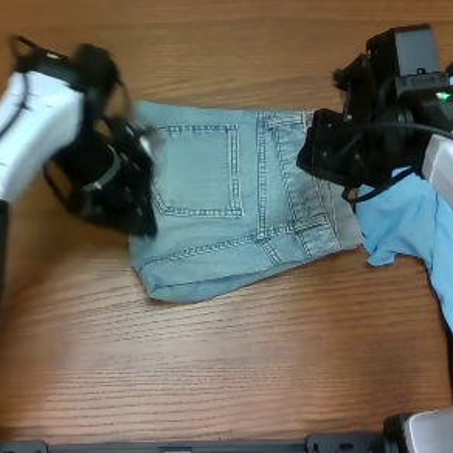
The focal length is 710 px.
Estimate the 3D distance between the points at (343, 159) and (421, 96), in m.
0.154
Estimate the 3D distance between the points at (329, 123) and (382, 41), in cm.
10.8
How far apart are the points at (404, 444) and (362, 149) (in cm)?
28.9
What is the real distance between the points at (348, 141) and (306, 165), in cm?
4.9
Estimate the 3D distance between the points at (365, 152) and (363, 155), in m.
0.005
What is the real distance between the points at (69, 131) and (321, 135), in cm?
27.0
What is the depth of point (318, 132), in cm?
73.7
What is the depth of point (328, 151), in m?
0.738
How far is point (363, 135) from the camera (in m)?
0.699
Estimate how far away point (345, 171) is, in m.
0.742
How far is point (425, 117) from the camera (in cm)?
56.7
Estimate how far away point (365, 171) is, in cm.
72.2
